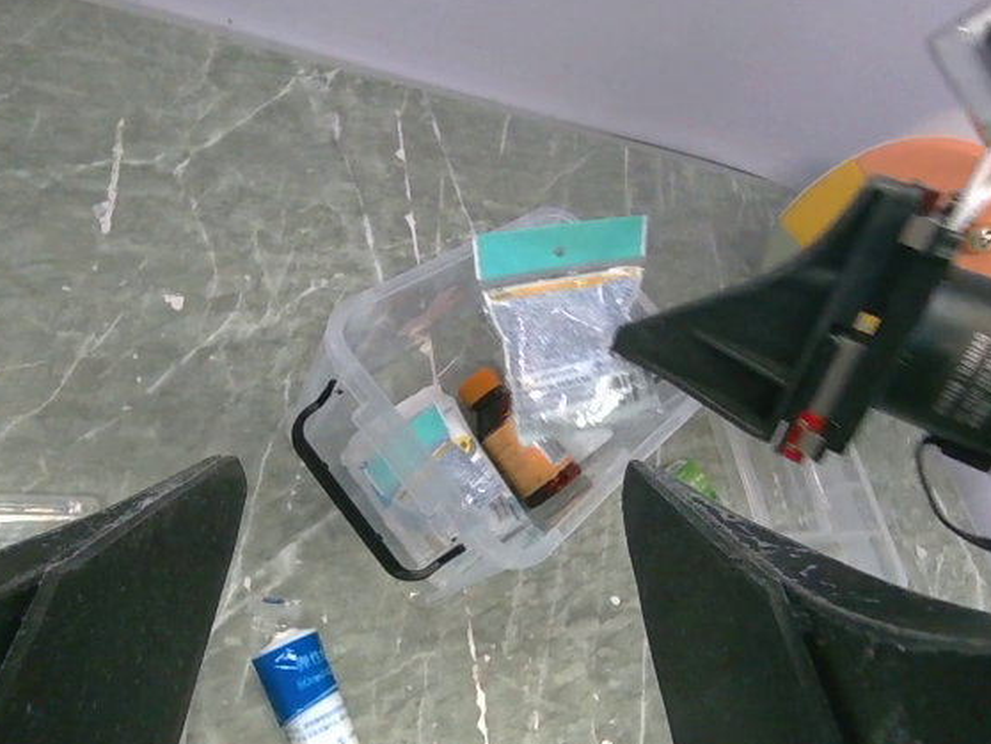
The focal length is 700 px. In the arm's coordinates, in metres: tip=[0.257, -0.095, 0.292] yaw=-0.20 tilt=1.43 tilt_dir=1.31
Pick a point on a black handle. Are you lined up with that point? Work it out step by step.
Black handle: at (311, 459)
Spot straight below the gripper: (239, 673)
Offset right in the picture: about 0.008 m
Offset up in the picture: about 0.097 m
Picture right, in the arm's axes = (cos(yaw), sin(yaw)) = (cos(-0.20), sin(-0.20)) = (0.980, -0.199)
Picture up, in the arm's axes = (-sin(yaw), cos(yaw)) = (0.199, 0.980)
Move = offset right * picture right + offset up * picture up = 0.008 * (0.980, -0.199) + 0.097 * (0.199, 0.980) = (0.027, 0.093) m
Target = tip + move = (0.257, -0.095) + (0.027, 0.093) = (0.284, -0.002) m
Length of the move = sqrt(0.027^2 + 0.093^2) = 0.097 m
Lined up (within 0.02 m)? 0.097 >= 0.02, so no
